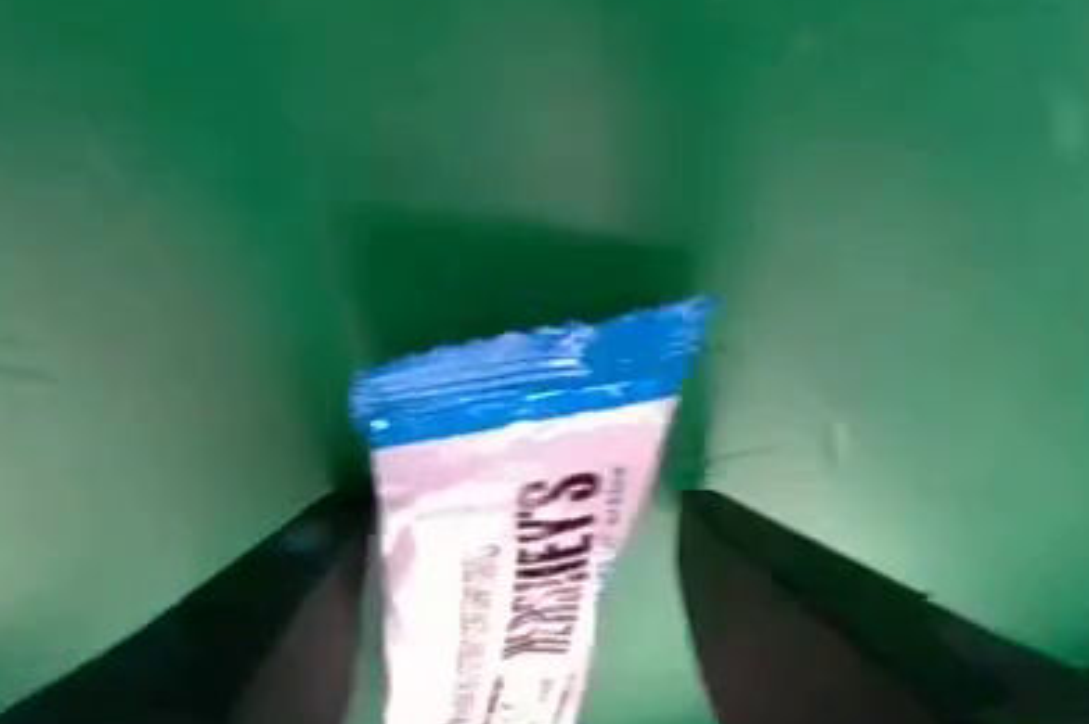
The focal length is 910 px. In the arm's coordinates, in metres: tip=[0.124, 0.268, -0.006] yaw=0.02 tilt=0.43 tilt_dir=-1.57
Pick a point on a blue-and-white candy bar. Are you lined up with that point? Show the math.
Blue-and-white candy bar: pixel (516, 572)
Spot straight below the gripper: (542, 540)
Gap right in the image ~ -0.003 m
Gap up in the image ~ 0.003 m
Image right, in the arm's axes = (cos(yaw), sin(yaw)) = (cos(0.02), sin(0.02)) = (1.000, 0.020)
Image up, in the arm's axes = (-sin(yaw), cos(yaw)) = (-0.020, 1.000)
Move = gap right * image right + gap up * image up = -0.003 * (1.000, 0.020) + 0.003 * (-0.020, 1.000) = (-0.003, 0.003) m
Target = tip + move = (0.124, 0.268) + (-0.003, 0.003) = (0.121, 0.271) m
Distance to move = sqrt((-0.003)**2 + 0.003**2) = 0.004 m
Lined up (within 0.02 m)? 0.004 < 0.02, so yes
